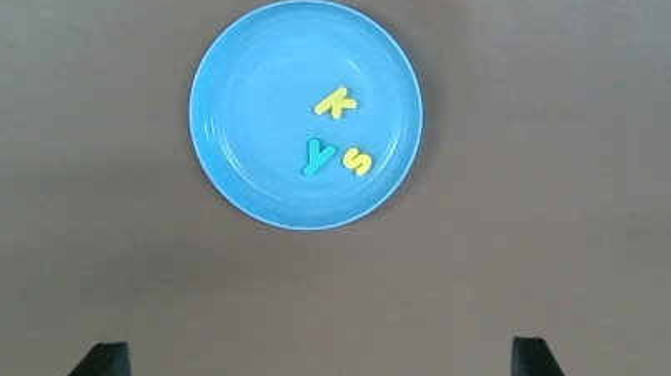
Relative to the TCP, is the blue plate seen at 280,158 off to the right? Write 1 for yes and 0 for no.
0
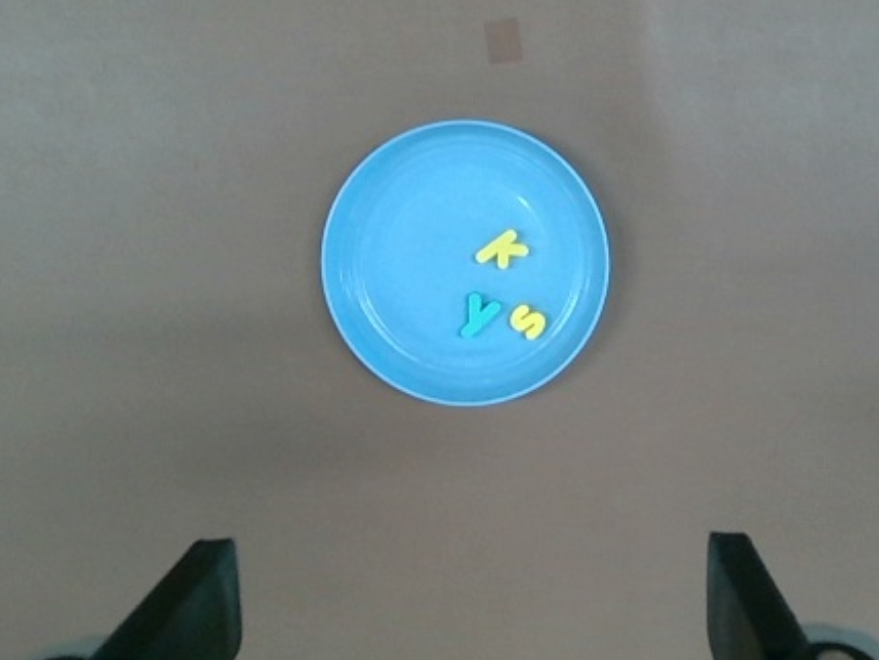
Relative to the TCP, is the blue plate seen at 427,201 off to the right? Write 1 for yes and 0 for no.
0
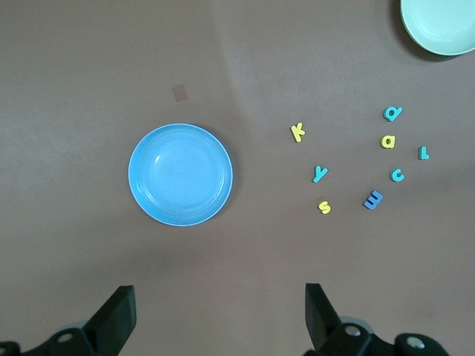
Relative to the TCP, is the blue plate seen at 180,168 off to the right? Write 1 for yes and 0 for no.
0
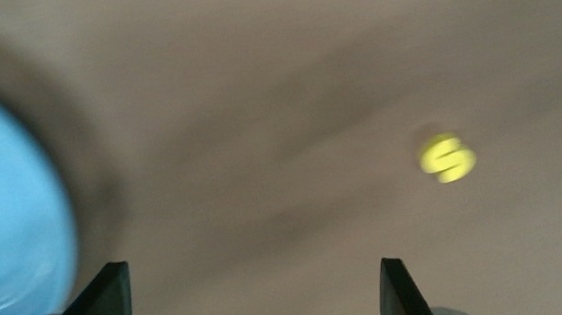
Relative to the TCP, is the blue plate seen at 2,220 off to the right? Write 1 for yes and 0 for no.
0
